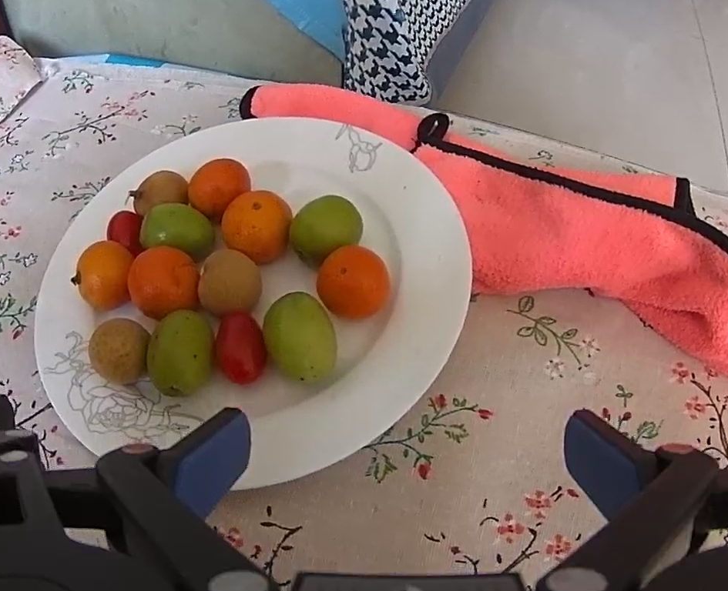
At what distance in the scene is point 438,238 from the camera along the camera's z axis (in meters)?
0.260

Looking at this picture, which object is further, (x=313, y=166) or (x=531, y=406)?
(x=313, y=166)

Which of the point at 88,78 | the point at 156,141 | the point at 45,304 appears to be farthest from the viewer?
the point at 88,78

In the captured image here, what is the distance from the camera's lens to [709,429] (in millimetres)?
224

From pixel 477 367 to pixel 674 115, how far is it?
0.932m

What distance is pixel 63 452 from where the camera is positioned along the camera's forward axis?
21.7 centimetres

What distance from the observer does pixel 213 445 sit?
10.8 centimetres

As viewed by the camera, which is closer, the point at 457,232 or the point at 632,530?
the point at 632,530

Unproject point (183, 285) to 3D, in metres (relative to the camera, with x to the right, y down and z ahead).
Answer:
(-0.077, -0.004, 0.238)

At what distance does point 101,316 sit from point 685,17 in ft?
5.023

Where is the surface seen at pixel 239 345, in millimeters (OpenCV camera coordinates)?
(-49, 20, 224)

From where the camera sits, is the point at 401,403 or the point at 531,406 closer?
the point at 401,403

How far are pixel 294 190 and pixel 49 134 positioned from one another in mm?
211

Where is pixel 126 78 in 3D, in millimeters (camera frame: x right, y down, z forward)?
(-185, -165, 393)

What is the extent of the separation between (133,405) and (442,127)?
0.210 metres

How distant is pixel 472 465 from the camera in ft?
0.722

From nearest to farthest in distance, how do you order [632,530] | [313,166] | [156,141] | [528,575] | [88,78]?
1. [632,530]
2. [528,575]
3. [313,166]
4. [156,141]
5. [88,78]

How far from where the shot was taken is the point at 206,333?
0.744ft

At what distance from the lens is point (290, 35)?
1.201 ft

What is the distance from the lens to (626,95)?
0.949 metres

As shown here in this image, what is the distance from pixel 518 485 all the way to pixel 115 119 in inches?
13.56

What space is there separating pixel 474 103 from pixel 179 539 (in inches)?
37.13

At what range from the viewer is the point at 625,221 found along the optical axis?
23.0 cm
